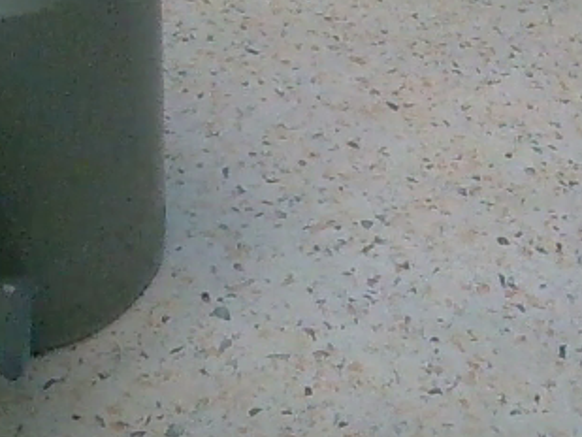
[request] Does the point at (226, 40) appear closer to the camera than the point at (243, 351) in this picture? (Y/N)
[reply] N.
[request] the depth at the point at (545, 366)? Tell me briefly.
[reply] Maybe 20.1 cm.
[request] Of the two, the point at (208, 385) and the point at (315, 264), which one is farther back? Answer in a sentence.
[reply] I'd go with the point at (315, 264).
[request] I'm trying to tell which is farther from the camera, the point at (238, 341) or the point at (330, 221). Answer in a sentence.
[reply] The point at (330, 221) is deeper.
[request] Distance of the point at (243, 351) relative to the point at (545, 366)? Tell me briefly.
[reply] Roughly 8.1 cm in a straight line.
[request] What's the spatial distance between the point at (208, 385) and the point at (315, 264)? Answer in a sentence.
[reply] The distance is about 4.9 cm.
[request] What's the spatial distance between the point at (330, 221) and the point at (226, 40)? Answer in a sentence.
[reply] It comes to 9.6 cm.
